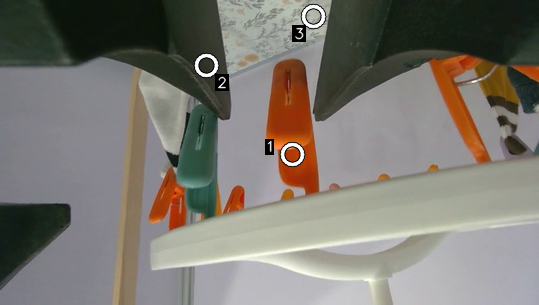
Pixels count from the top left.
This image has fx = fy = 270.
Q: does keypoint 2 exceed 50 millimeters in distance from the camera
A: yes
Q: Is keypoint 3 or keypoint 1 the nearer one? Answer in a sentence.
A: The nearer one is keypoint 1.
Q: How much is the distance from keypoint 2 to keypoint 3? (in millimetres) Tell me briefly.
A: roughly 589 millimeters
